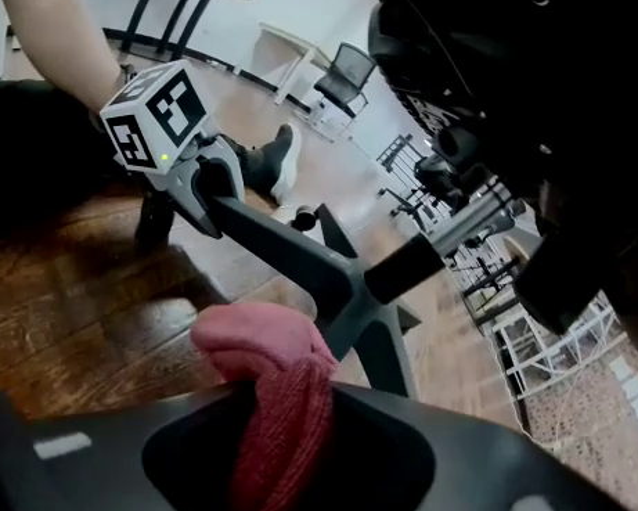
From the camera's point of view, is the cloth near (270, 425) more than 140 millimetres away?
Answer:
No.
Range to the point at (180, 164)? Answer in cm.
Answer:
It's about 18.7 centimetres away.
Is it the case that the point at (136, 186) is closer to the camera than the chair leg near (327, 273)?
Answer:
No.
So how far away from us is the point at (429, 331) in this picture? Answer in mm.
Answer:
It's roughly 828 millimetres from the lens.
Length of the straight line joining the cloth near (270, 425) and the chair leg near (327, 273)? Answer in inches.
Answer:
Best guess: 7.3 inches.
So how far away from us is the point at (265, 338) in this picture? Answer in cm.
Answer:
Roughly 9.3 centimetres.
